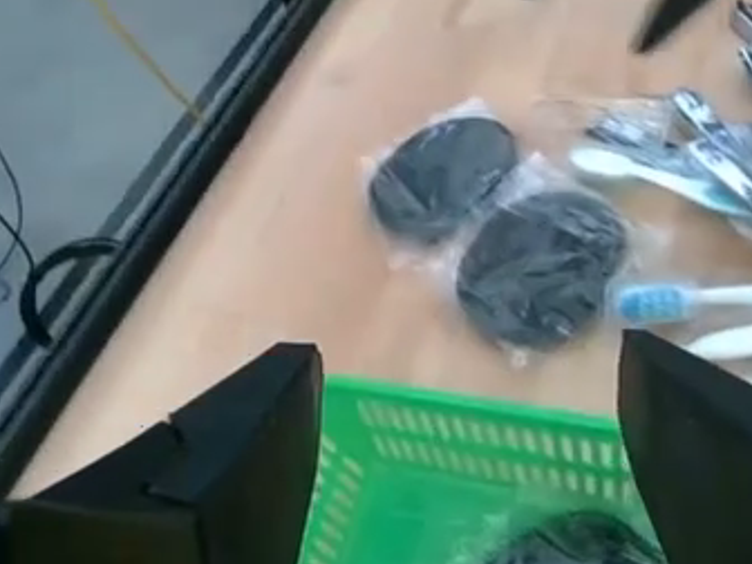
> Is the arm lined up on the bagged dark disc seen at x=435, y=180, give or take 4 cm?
No
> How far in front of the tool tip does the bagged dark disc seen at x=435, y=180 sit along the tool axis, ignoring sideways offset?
12.1 in
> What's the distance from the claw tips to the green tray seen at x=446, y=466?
8.3 in
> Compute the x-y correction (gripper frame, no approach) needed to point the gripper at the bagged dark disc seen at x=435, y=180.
0.4 in right and 2.4 in down
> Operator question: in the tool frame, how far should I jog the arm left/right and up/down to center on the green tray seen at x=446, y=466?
0.4 in right and 5.6 in down
